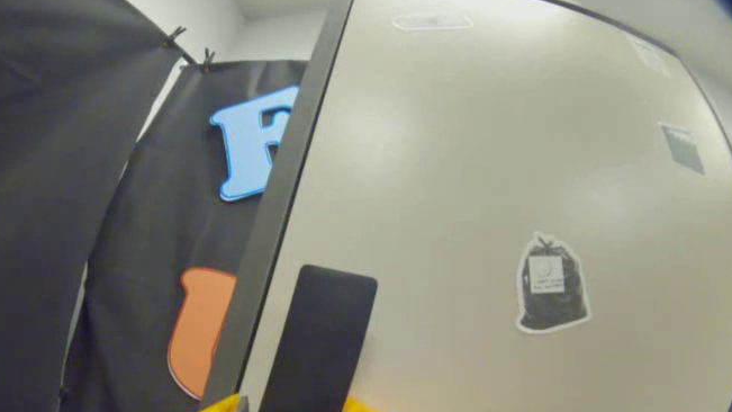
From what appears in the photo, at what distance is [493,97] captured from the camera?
0.201 m

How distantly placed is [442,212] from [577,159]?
0.308ft

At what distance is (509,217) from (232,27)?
6.106 ft

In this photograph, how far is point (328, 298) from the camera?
0.411ft

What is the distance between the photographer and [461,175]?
177mm

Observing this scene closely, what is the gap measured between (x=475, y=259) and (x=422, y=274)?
2.6 cm

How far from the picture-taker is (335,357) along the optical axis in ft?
0.382

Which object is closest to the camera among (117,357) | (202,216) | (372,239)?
(372,239)

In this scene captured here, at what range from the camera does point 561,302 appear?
14.4 centimetres

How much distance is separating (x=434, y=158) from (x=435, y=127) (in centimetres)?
2.3

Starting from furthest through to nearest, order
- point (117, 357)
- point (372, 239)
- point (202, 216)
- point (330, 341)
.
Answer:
point (202, 216) → point (117, 357) → point (372, 239) → point (330, 341)

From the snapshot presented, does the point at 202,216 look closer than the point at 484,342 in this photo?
No

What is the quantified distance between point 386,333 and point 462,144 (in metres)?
0.114

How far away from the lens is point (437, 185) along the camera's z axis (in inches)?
6.90

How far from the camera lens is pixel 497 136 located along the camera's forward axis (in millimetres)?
187

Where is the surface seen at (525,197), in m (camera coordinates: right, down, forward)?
(0.081, -0.007, 0.169)

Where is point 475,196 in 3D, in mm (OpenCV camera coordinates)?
(54, -7, 171)

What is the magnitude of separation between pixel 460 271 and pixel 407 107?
0.107 m

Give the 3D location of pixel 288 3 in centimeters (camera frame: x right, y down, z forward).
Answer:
(-30.9, -120.6, 156.1)

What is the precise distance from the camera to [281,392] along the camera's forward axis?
0.109 m

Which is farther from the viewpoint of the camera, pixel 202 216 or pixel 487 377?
pixel 202 216

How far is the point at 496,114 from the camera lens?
19.4 centimetres

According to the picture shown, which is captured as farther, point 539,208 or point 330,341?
point 539,208
